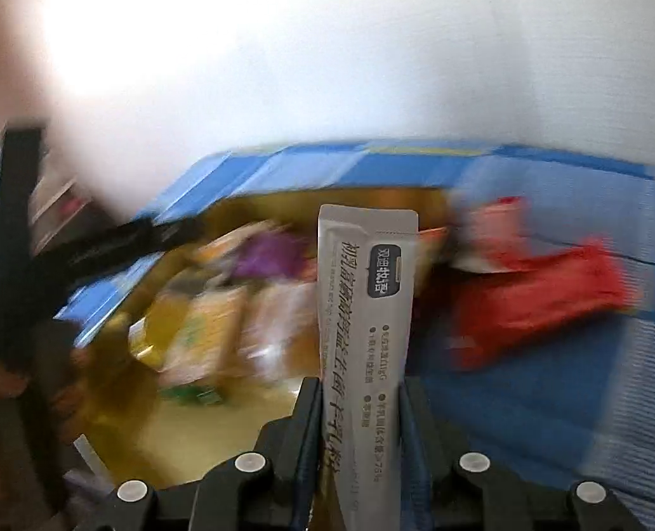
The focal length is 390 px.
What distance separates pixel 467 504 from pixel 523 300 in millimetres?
214

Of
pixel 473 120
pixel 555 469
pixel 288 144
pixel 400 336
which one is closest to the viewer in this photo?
pixel 400 336

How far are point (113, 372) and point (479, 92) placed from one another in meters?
0.50

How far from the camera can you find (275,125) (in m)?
0.69

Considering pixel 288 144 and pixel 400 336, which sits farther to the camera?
pixel 288 144

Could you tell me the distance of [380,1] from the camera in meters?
0.39

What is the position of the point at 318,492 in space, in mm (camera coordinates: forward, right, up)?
(93, -4, -61)

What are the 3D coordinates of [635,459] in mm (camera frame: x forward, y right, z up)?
(151, 176, -112)

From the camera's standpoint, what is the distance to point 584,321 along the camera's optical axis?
0.765 feet

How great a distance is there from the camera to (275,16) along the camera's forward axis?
0.50 metres

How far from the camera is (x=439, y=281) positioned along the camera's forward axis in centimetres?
30.3

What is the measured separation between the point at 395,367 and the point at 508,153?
0.40 meters

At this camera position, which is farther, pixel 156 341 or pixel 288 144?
pixel 288 144

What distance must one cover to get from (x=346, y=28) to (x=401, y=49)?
8.6 cm

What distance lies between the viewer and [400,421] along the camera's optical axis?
0.10 m

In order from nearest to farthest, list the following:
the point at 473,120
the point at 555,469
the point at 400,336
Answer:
the point at 400,336, the point at 555,469, the point at 473,120

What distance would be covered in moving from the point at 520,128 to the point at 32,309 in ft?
1.54

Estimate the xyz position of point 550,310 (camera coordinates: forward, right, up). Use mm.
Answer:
(234, 152, -30)

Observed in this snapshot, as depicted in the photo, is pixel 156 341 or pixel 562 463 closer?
pixel 562 463

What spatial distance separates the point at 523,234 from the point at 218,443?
0.31 meters

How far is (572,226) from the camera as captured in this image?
0.30 meters

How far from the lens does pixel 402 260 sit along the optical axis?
0.12m

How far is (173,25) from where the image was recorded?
2.119 feet
